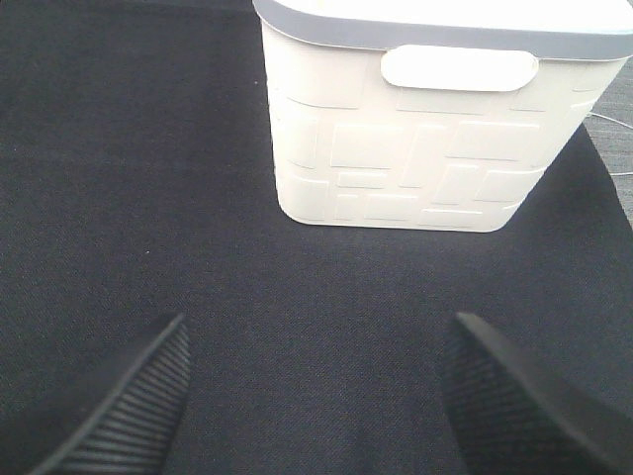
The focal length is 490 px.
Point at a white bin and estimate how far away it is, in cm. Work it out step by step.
Location: (415, 148)
Edges: (270, 116), (586, 116)
Span in the image = 586 - 270 = 316 px
Actual span ≈ 20.8 cm
Distance = focal length · actual span / span in the image = 490 · 20.8 / 316 = 32.3 cm
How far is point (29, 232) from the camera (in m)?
0.423
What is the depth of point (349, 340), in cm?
38.1
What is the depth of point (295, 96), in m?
0.315
